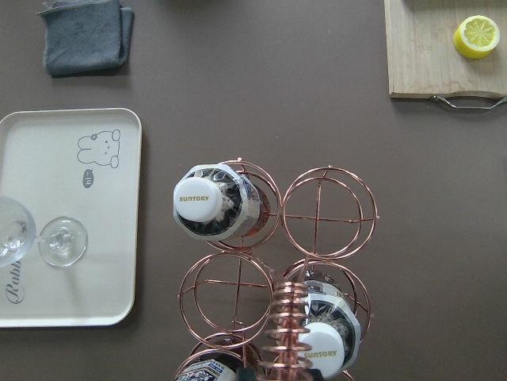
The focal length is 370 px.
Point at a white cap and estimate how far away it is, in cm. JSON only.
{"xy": [196, 196], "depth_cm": 26.8}
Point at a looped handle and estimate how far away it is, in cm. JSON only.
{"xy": [437, 98], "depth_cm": 54.2}
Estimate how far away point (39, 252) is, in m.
0.52
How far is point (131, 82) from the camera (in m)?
0.57
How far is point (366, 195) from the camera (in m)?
0.53
